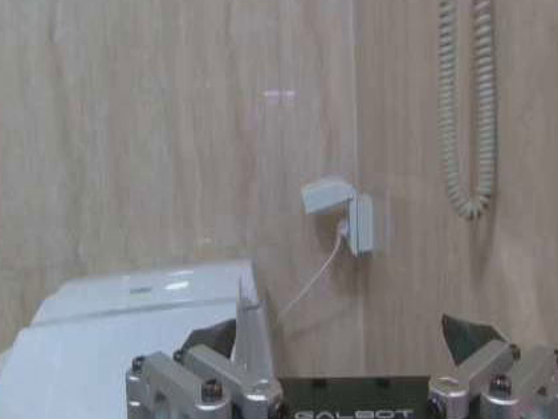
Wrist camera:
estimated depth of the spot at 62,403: 23.9 inches
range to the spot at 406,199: 26.3 inches
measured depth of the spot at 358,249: 35.8 inches
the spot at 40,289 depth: 37.1 inches
